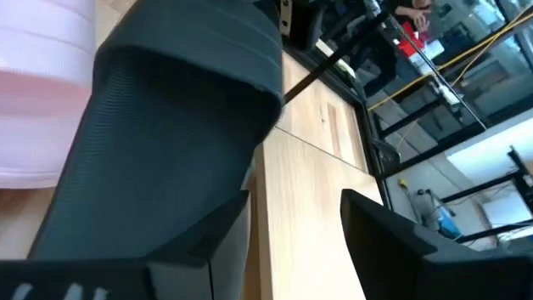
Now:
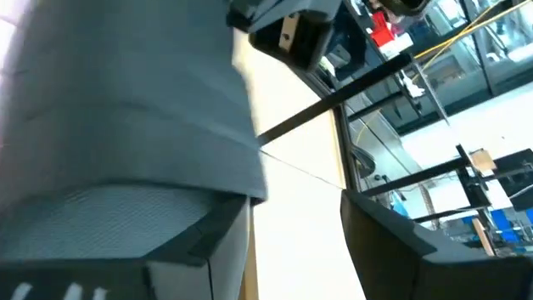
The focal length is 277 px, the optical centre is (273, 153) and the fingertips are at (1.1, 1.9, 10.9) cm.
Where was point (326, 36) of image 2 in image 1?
[317, 16]
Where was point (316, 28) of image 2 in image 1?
[307, 9]
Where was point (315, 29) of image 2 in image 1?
[307, 7]
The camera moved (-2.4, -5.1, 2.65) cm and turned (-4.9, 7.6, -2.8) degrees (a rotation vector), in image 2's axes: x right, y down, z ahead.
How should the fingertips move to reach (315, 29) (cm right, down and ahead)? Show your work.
Same point in image 1: (307, 7)
Lens distortion: small
Corrected for the turn = (307, 7) rotated by (4.9, -7.6, 2.8) degrees = (279, -22)
Disparity in y = -22 - 29 = -51 px
Pixels from centre = -22 - 153 = -175 px
Depth = (focal length * move down - pixels from centre * move ahead) / disparity = (277 * (-5.1) - (-175) * 2.65) / (-51) = (-1412.7 - (-463.75)) / (-51) = -948.95 / (-51) = 18.6 cm
Right of the camera = (x - centre x) * depth / focal length = (315 - 273) * 18.6 / 277 = 2.8 cm
Down from the camera = (y - centre y) * depth / focal length = (29 - 153) * 18.6 / 277 = -8.3 cm
From the fingertips = (right, down, depth) - fingertips = (2.8, -8.3, 18.6) - (1.1, 1.9, 10.9) = (1.7, -10.2, 7.7) cm
Between the fingers? no
